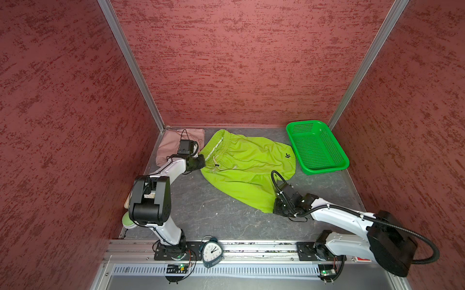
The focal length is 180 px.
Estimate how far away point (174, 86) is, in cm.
101.8
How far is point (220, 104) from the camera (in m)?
1.115
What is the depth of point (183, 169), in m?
0.673
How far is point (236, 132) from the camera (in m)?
1.200
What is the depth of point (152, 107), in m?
1.108
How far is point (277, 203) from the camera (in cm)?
78.1
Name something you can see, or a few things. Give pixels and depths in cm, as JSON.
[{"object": "green plastic basket", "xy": [316, 150], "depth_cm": 110.7}]
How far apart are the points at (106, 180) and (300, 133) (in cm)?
109.7
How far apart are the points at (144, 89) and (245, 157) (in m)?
0.705
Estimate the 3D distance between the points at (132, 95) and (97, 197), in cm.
53.3
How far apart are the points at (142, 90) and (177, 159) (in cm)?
59.4
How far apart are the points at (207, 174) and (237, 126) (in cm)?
46.6
